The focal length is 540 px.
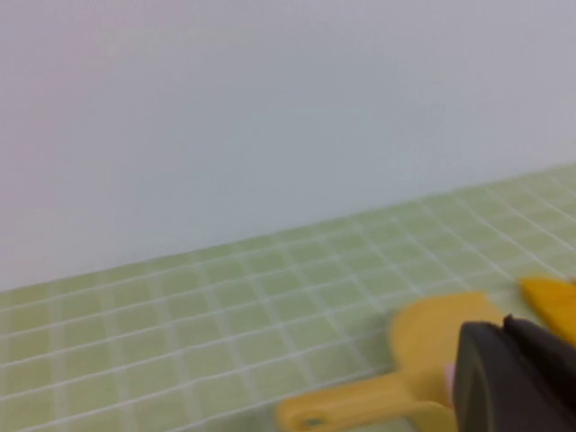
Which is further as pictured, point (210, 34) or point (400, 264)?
point (400, 264)

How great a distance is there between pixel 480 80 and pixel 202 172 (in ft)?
1.070

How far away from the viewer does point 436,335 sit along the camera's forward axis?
0.487 metres

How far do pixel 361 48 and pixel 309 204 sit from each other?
0.595 feet

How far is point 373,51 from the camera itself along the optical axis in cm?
55.5

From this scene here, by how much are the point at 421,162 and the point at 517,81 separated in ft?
0.457

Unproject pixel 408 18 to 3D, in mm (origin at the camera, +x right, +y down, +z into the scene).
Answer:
(122, -209, 547)

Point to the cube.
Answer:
(450, 375)

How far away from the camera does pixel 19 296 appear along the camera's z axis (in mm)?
559

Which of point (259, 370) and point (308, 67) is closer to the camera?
point (259, 370)

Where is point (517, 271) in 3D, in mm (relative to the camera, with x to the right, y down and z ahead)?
(238, 44, 563)

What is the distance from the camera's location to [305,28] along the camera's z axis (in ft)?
1.701

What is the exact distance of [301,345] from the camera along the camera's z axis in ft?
1.589

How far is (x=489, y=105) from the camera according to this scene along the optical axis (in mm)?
639

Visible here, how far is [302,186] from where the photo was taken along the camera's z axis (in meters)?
0.616

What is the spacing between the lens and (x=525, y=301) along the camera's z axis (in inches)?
20.60

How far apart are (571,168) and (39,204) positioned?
2.179 feet

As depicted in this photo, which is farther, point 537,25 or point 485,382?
point 537,25

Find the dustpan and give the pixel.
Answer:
(432,337)
